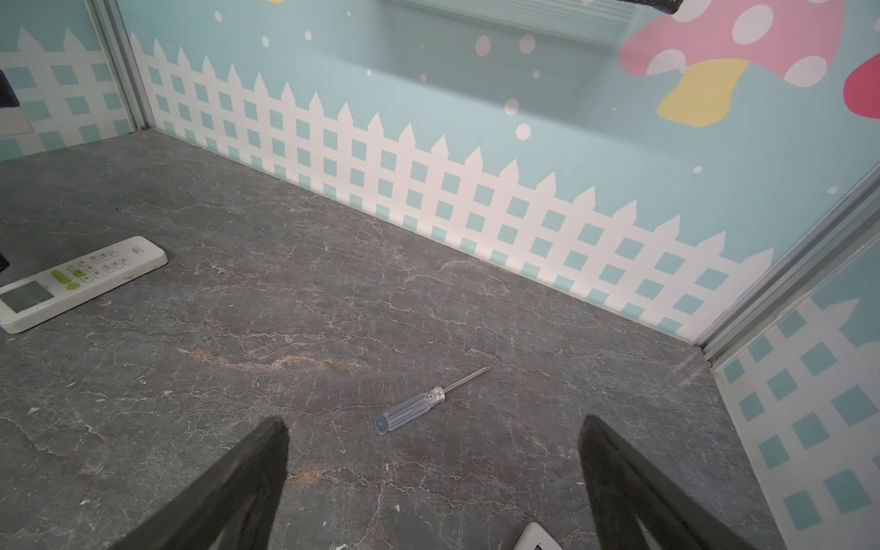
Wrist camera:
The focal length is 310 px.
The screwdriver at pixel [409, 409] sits 22.8 cm from the gripper's fingertips.
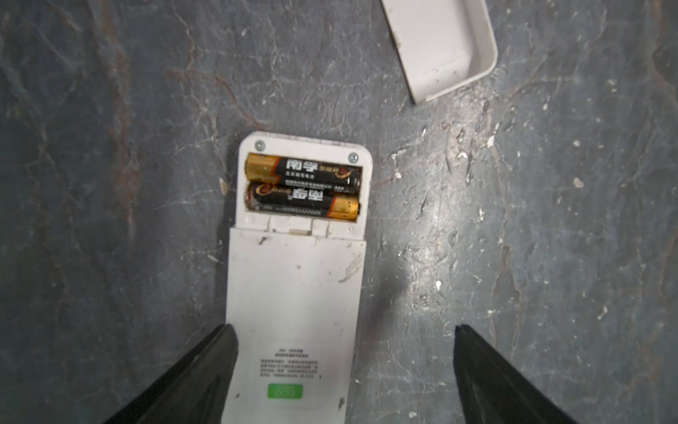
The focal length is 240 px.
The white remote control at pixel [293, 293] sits 2.6 cm from the gripper's fingertips.
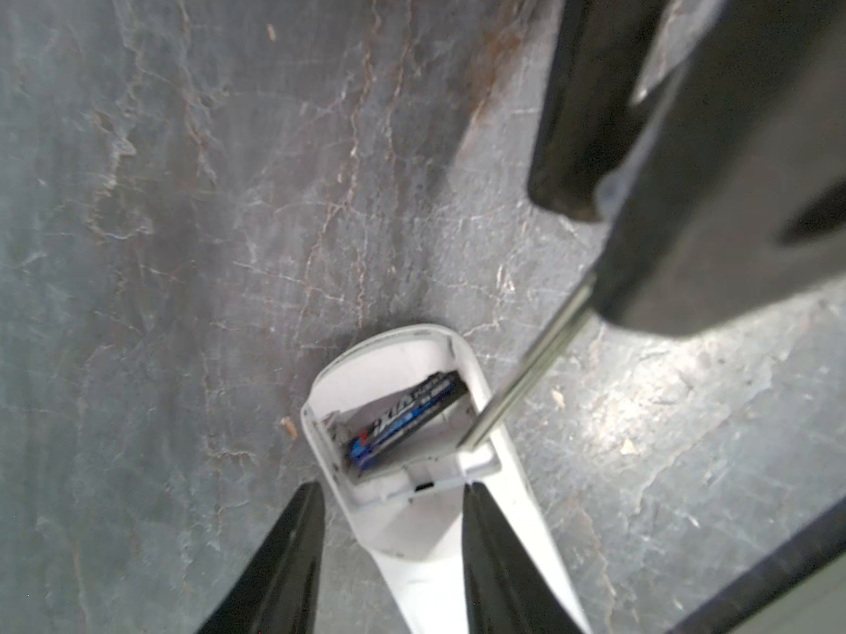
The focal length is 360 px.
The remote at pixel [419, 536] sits 2.1 cm from the gripper's fingertips.
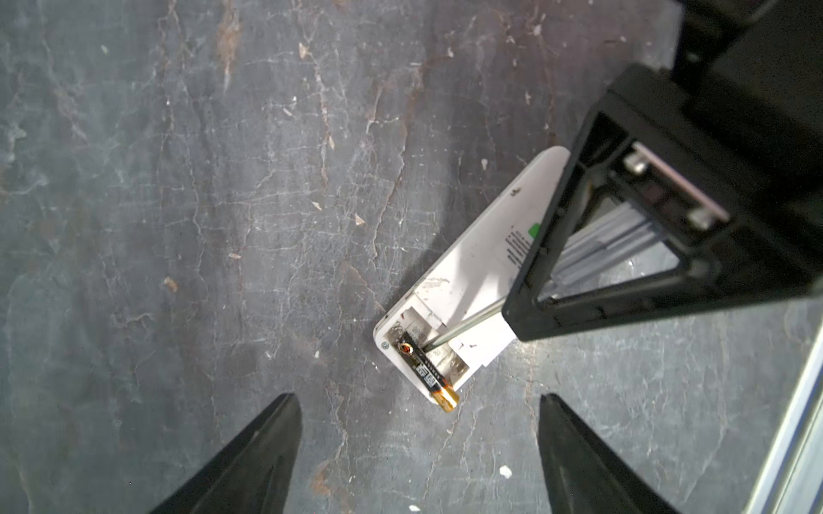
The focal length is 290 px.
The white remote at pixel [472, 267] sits 7.4 cm from the gripper's fingertips.
